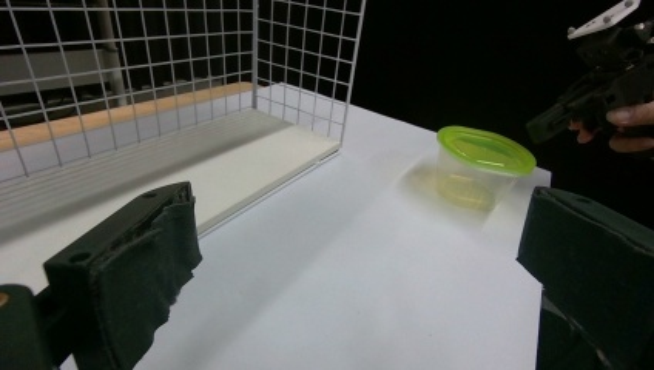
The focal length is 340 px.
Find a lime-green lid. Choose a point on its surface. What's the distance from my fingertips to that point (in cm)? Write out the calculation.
Where the fingertips would meet: at (357, 204), depth: about 11.2 cm
Lime-green lid: at (489, 151), depth: about 36.2 cm
Ahead = object depth - fingertip depth = 36.2 - 11.2 = 25.0 cm
Right of the fingertips: about 16.8 cm
Down from the fingertips: about -4.2 cm
Distance = sqrt(ahead^2 + right^2 + down^2) = sqrt(25.0^2 + 16.8^2 + (-4.2)^2) = 30.4 cm
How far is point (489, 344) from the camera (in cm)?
22.3
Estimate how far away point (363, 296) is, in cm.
24.5
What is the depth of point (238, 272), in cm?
24.9
